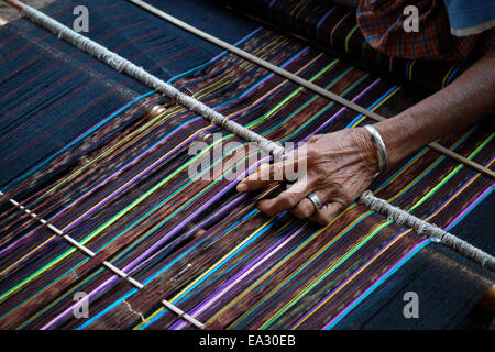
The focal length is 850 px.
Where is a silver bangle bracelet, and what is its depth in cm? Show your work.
Pixel: (381, 149)
Opposite edges: (370, 124), (387, 169)
Apparent size = sqrt((387 - 370)^2 + (169 - 124)^2) = 48 px
Physical size ≈ 5.6 cm
Distance = focal length * physical size / apparent size = 850 * 5.6 / 48 = 99.2 cm
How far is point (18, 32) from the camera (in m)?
1.158
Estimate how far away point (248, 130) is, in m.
1.028
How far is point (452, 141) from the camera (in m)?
1.039
